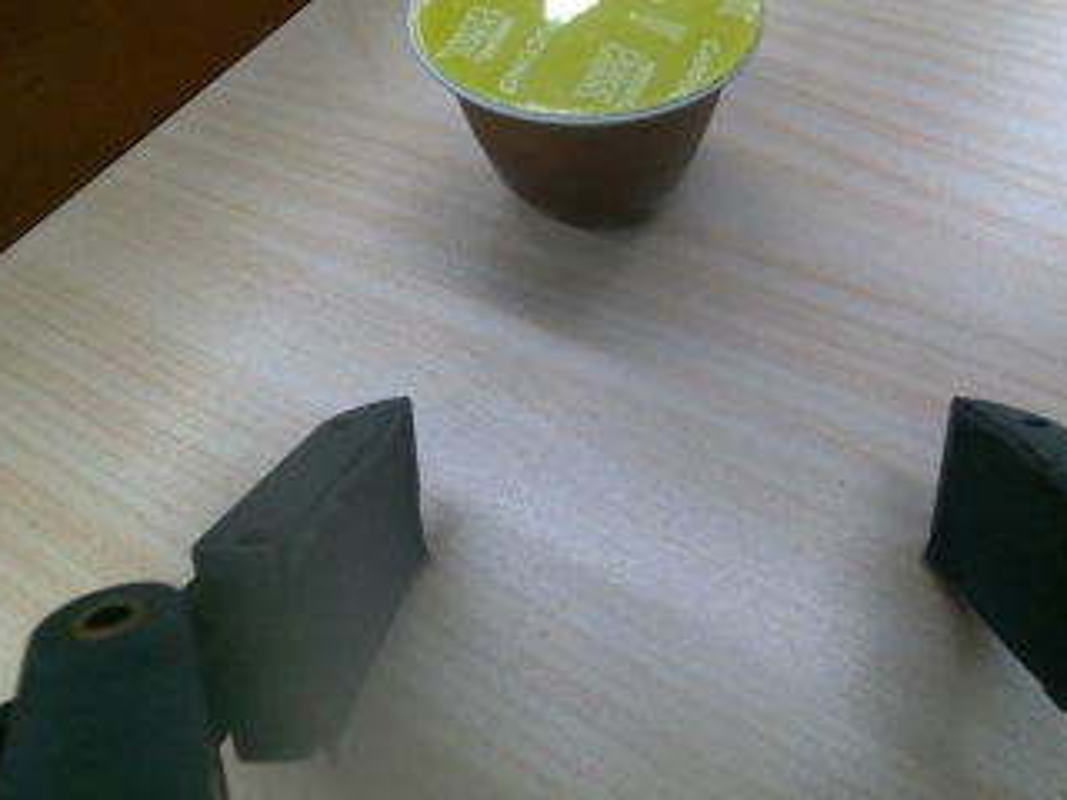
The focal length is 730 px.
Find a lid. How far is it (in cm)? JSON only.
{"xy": [575, 61], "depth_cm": 10.1}
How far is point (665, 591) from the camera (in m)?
0.102
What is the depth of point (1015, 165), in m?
0.141
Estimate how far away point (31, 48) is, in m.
0.122
